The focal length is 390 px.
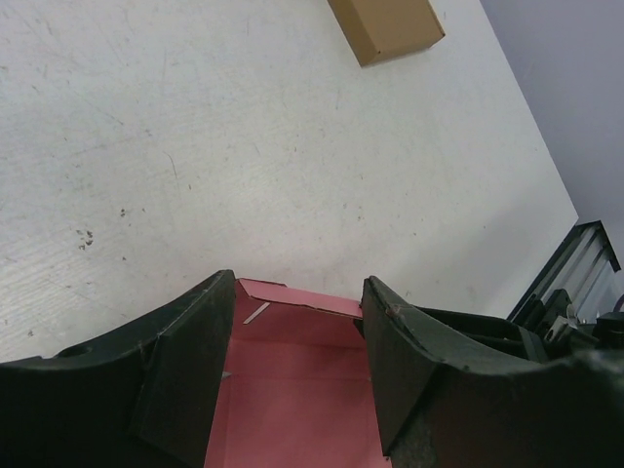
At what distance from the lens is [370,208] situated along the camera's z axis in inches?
13.86

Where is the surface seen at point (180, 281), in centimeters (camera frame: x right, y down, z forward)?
(-8.2, 2.7, 24.4)

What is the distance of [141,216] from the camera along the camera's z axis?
0.239m

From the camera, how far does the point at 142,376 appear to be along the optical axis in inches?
2.84

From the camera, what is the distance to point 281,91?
322 mm

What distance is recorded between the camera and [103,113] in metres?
0.239

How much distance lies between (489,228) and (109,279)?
0.408 metres

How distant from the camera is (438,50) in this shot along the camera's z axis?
18.75 inches

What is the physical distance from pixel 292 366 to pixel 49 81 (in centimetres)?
23.7

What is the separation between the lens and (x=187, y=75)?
277 mm

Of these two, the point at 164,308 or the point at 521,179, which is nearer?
the point at 164,308

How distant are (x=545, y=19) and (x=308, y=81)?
0.465 m

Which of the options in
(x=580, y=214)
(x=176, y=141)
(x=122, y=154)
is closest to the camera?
(x=122, y=154)

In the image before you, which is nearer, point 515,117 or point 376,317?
point 376,317

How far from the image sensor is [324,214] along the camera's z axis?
320 mm

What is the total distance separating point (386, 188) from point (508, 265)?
0.683 ft

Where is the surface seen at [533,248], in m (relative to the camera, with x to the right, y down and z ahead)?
(0.298, 0.013, 0.507)

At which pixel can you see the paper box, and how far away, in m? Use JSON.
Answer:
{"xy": [297, 381], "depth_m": 0.272}
